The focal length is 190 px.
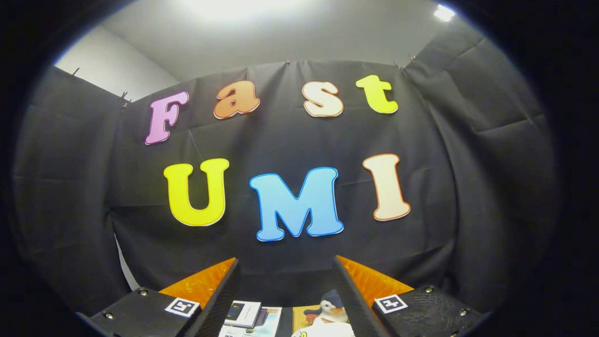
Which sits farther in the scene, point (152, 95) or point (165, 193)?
point (152, 95)

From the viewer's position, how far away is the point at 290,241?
2.219 feet

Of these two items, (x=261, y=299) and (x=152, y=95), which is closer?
(x=261, y=299)

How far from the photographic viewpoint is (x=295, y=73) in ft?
2.874

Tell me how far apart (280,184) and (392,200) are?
465 mm

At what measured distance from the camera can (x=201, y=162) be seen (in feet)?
2.478

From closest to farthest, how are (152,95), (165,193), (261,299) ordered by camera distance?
(261,299), (165,193), (152,95)

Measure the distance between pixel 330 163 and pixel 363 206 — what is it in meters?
0.240

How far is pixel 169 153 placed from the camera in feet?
2.509

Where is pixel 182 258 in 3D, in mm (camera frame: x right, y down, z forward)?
(-530, 459, 633)

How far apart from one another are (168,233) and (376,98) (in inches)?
49.37

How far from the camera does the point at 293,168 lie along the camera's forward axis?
2.442ft

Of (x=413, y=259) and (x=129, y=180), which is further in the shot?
(x=129, y=180)

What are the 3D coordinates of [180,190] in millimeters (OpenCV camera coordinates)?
(-535, 101, 716)

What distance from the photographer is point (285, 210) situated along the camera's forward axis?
2.302 feet

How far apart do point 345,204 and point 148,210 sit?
932mm

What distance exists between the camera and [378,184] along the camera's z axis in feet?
2.338

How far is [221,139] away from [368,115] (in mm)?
684

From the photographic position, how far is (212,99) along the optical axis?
84.8cm

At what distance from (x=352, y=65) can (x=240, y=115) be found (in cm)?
71.5

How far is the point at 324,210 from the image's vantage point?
27.52 inches

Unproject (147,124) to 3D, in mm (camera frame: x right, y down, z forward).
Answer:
(-878, -330, 805)

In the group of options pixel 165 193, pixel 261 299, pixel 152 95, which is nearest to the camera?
pixel 261 299
